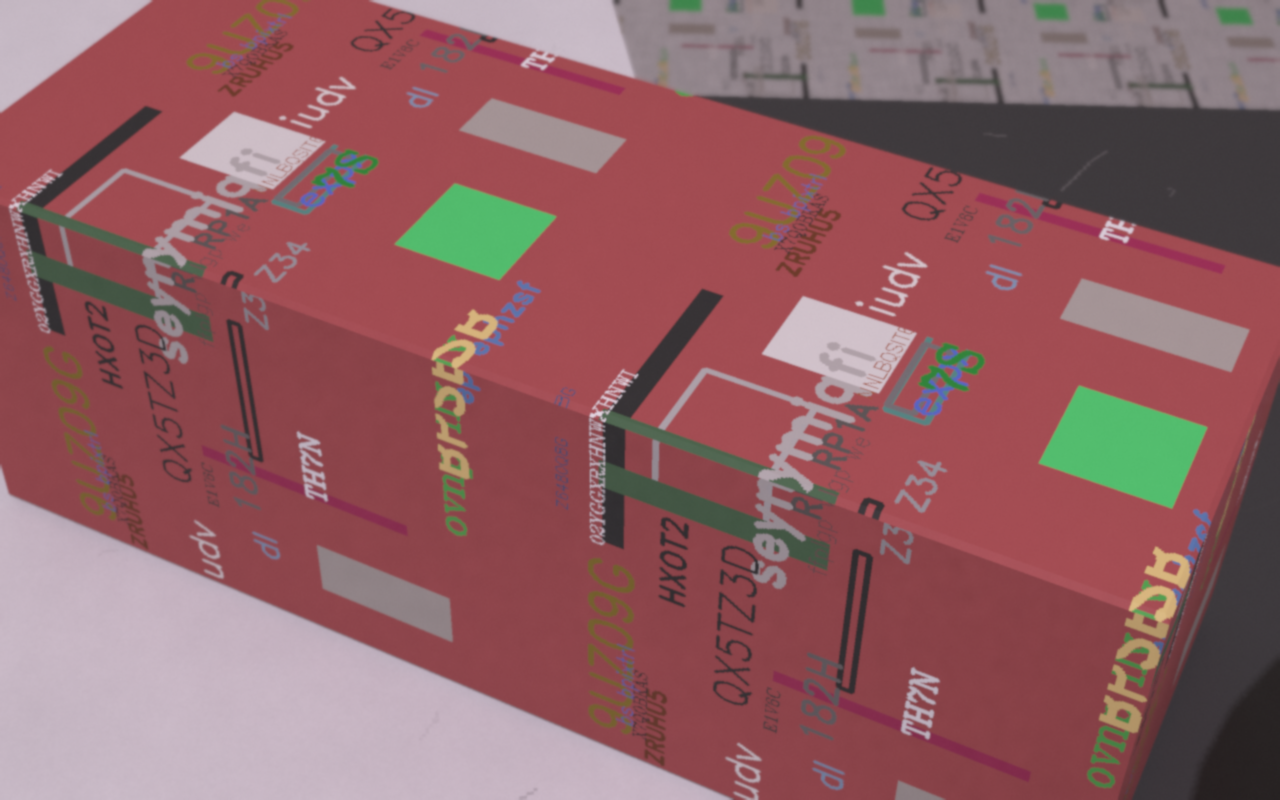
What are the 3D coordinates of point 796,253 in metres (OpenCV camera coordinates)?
(0.022, -0.021, 0.280)

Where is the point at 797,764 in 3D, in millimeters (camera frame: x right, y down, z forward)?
(23, 52, 280)

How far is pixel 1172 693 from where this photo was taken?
0.31 meters

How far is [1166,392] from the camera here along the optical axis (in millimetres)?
259

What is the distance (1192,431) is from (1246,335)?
0.89 inches

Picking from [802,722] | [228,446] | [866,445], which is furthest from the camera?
[228,446]

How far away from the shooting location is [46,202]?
287 millimetres

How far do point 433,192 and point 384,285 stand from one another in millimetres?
23

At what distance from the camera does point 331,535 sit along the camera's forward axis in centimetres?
30.0

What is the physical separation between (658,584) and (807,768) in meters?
0.04

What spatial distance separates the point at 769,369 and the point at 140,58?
0.12m

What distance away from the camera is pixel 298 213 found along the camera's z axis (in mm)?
286

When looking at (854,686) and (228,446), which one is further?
(228,446)

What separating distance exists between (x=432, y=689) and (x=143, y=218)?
0.09 meters

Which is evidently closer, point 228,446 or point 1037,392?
point 1037,392

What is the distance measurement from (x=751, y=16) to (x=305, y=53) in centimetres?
183.4

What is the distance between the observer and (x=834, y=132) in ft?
1.41

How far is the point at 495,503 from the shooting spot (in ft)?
0.91

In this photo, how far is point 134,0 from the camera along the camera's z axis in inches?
18.12

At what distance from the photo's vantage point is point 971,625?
24.6cm

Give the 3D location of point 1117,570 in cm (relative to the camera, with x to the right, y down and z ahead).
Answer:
(5.7, 2.1, 23.5)

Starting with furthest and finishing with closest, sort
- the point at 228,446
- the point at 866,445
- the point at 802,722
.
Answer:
the point at 228,446 → the point at 802,722 → the point at 866,445
